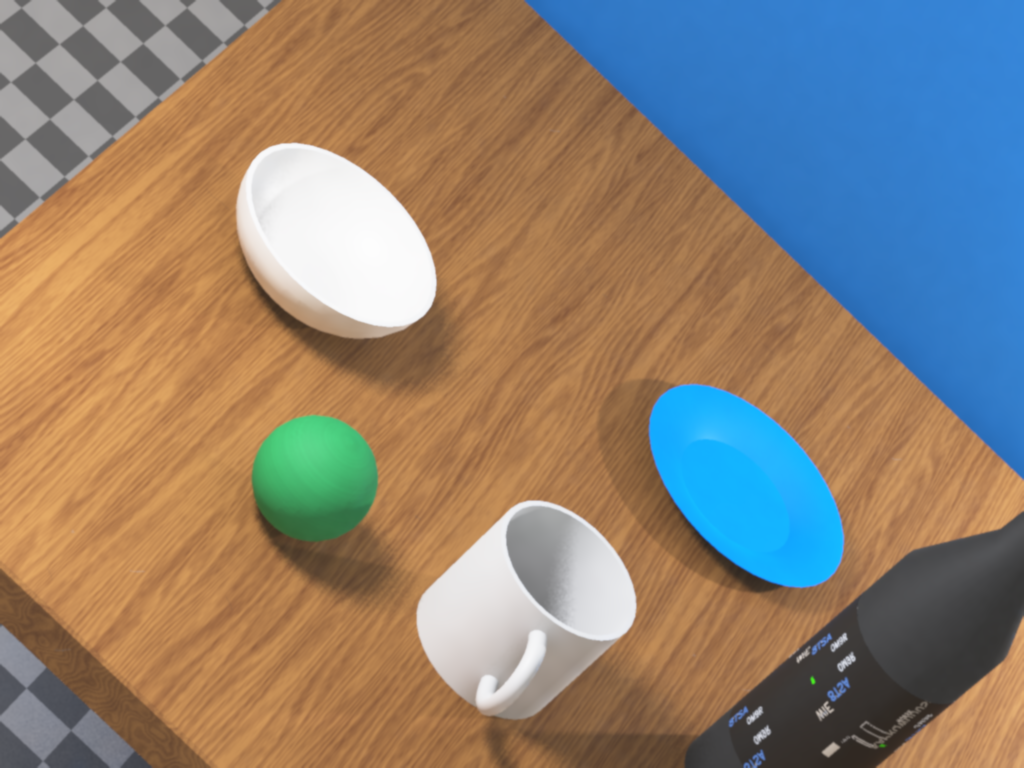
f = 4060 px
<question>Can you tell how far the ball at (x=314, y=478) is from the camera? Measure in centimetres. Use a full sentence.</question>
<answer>From the viewpoint of this photo, the ball at (x=314, y=478) is 211 centimetres away.</answer>
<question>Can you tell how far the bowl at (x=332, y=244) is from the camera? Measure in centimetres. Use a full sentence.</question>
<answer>From the viewpoint of this photo, the bowl at (x=332, y=244) is 233 centimetres away.</answer>
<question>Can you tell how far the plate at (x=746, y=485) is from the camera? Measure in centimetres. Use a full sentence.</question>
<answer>From the viewpoint of this photo, the plate at (x=746, y=485) is 244 centimetres away.</answer>
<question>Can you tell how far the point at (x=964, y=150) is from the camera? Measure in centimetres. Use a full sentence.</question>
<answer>From the viewpoint of this photo, the point at (x=964, y=150) is 260 centimetres away.</answer>
